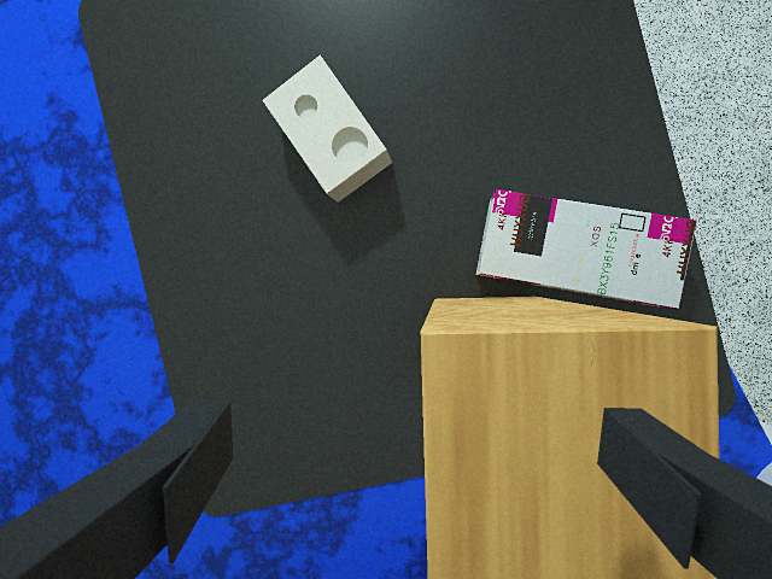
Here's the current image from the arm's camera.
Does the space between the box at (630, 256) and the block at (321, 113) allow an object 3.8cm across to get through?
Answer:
yep
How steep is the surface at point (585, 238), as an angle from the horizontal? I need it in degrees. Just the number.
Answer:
0
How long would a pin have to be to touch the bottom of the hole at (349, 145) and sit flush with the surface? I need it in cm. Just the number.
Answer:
0.7
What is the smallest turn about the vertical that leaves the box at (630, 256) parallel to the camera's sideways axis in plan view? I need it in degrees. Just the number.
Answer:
10
